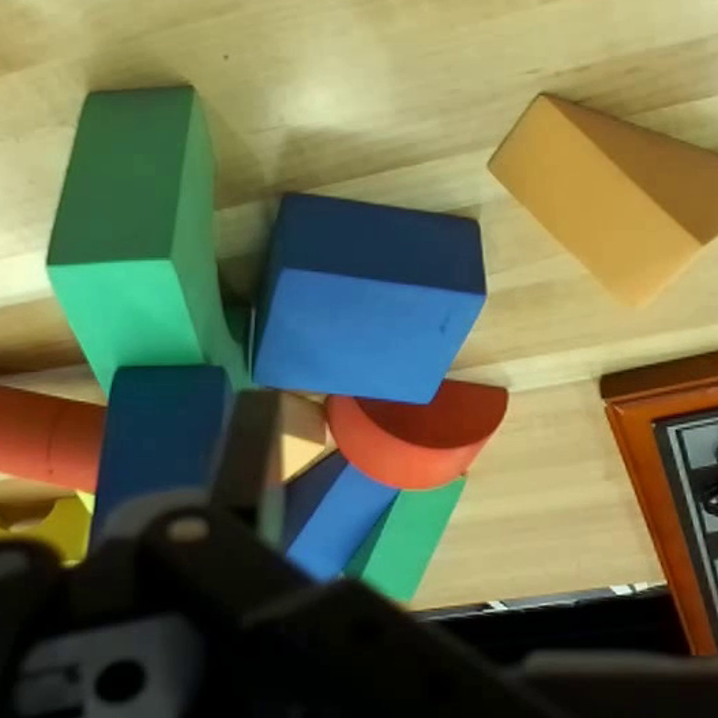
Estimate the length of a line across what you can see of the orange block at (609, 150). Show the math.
Physical span ≈ 6.7 cm
Endpoints: (557, 98), (704, 244)
Span in the image = √((704 - 557)² + (244 - 98)²) = 207 px
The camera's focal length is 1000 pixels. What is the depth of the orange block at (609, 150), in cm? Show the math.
Distance = focal length · physical span / span in the image = 1000 · 6.7 / 207 = 32.4 cm
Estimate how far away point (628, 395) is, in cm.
45.4
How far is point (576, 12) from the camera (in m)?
0.30
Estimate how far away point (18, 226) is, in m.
0.37
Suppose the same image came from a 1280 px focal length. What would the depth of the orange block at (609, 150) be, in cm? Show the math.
Distance = focal length · physical span / span in the image = 1280 · 6.7 / 207 = 41.4 cm
